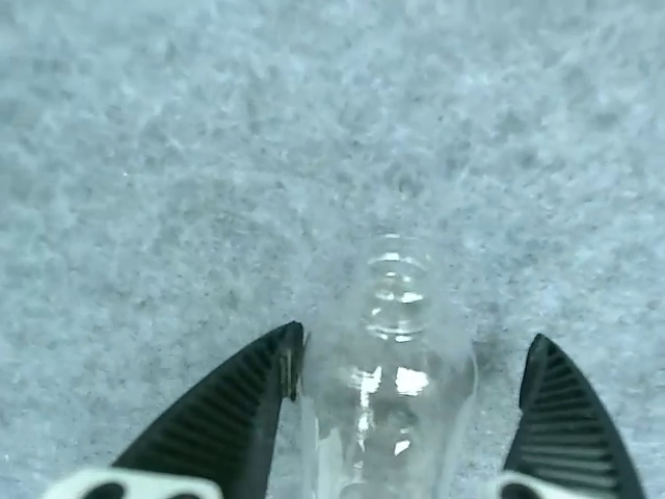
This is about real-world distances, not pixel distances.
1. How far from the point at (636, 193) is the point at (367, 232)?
6 centimetres
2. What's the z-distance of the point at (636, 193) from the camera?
10 centimetres
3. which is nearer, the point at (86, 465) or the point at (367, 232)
the point at (367, 232)
